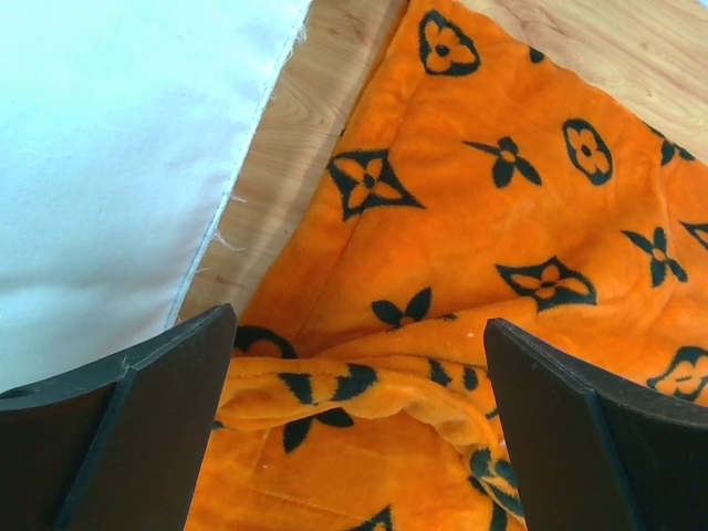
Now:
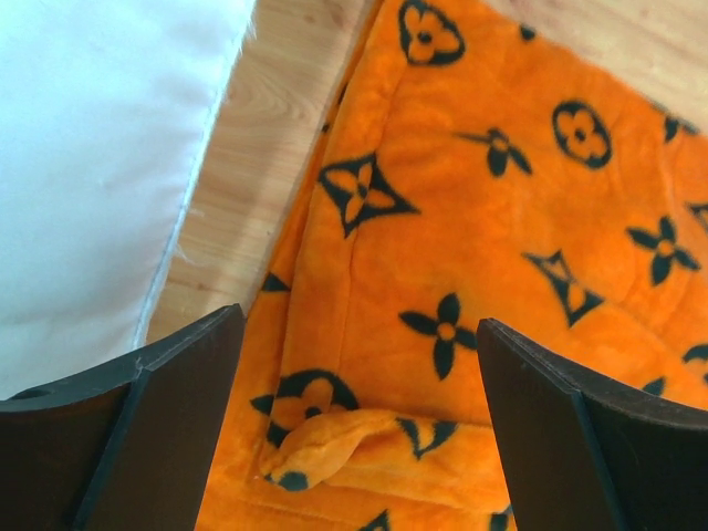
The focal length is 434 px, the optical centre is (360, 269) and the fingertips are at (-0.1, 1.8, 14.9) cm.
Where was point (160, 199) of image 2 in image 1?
[209, 183]
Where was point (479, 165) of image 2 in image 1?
[487, 171]
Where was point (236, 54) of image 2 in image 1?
[286, 55]
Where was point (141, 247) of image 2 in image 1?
[187, 227]
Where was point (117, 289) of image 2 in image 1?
[164, 265]
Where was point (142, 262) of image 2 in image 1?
[186, 242]
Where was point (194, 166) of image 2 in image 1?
[239, 156]
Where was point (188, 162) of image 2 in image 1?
[235, 151]
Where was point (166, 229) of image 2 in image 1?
[209, 213]
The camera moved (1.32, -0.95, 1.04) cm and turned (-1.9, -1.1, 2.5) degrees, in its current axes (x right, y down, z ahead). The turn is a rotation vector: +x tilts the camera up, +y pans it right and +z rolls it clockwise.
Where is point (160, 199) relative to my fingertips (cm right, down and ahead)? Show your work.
Match in image 1: (209, 183)
Lens distortion: small
With the camera's turn undone = (209, 183) rotated by (1.9, 1.1, -2.5) degrees = (213, 175)
Disparity in x = 213 − 160 = 53 px
Pixels from centre = 213 − 360 = -147 px
Depth = (focal length × move right − pixels from centre × move ahead) ÷ disparity = (434 × 1.32 − (-147) × 1.04) ÷ 53 = (572.88 − (-152.88)) ÷ 53 = 725.76 ÷ 53 = 13.7 cm
Right of the camera = (x − centre x) × depth ÷ focal length = (160 − 360) × 13.7 ÷ 434 = -6.3 cm
Down from the camera = (y − centre y) × depth ÷ focal length = (199 − 269) × 13.7 ÷ 434 = -2.2 cm
Offset = (right, down, depth) − fingertips = (-6.3, -2.2, 13.7) − (-0.1, 1.8, 14.9) = (-6.2, -4.0, -1.2) cm
Between the fingers? no
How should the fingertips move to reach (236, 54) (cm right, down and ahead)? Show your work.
Match in image 1: (286, 55)
Lens distortion: small
With the camera's turn undone = (286, 55) rotated by (1.9, 1.1, -2.5) degrees = (284, 41)
Disparity in x = 284 − 236 = 48 px
Pixels from centre = 284 − 360 = -76 px
Depth = (focal length × move right − pixels from centre × move ahead) ÷ disparity = (434 × 1.32 − (-76) × 1.04) ÷ 48 = (572.88 − (-79.04)) ÷ 48 = 651.92 ÷ 48 = 13.6 cm
Right of the camera = (x − centre x) × depth ÷ focal length = (236 − 360) × 13.6 ÷ 434 = -3.9 cm
Down from the camera = (y − centre y) × depth ÷ focal length = (54 − 269) × 13.6 ÷ 434 = -6.7 cm
Offset = (right, down, depth) − fingertips = (-3.9, -6.7, 13.6) − (-0.1, 1.8, 14.9) = (-3.8, -8.5, -1.3) cm
Between the fingers? no
